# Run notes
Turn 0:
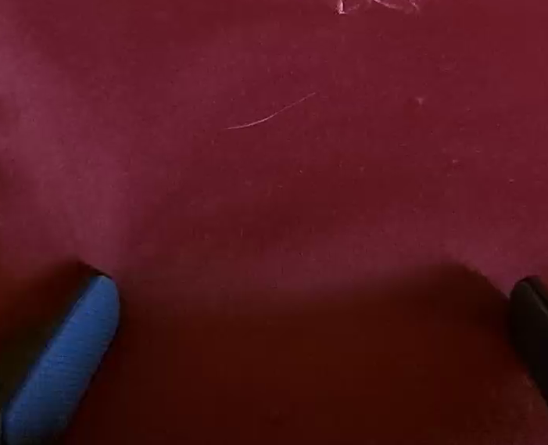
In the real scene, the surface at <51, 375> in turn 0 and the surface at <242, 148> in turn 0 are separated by 3.1 inches, point to point.
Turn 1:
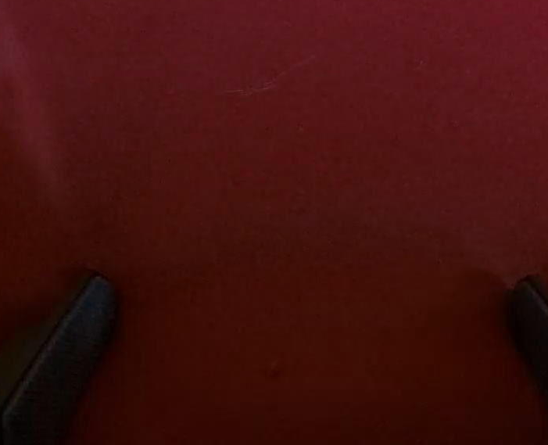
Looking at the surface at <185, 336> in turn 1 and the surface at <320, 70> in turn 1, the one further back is the surface at <320, 70> in turn 1.
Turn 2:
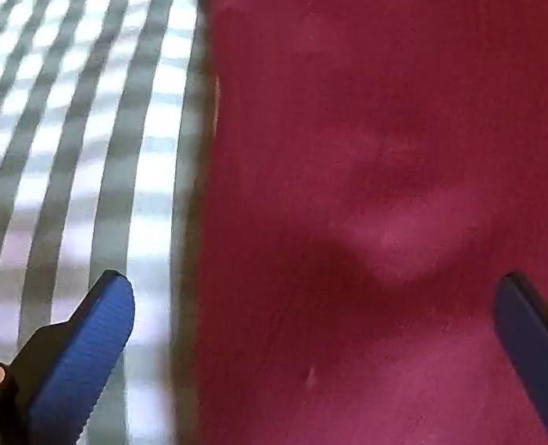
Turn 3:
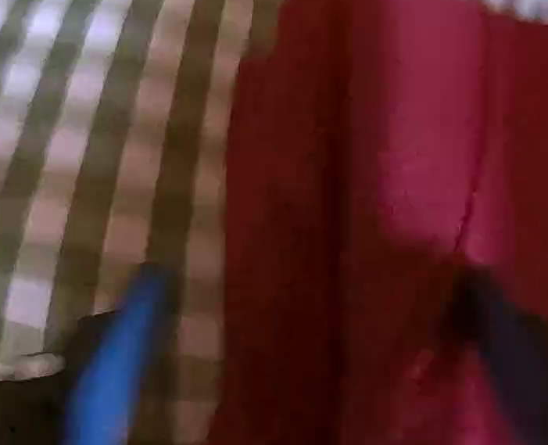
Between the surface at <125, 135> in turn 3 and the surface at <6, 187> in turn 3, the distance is 2.1 inches.
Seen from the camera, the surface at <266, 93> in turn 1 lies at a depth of 5.5 inches.
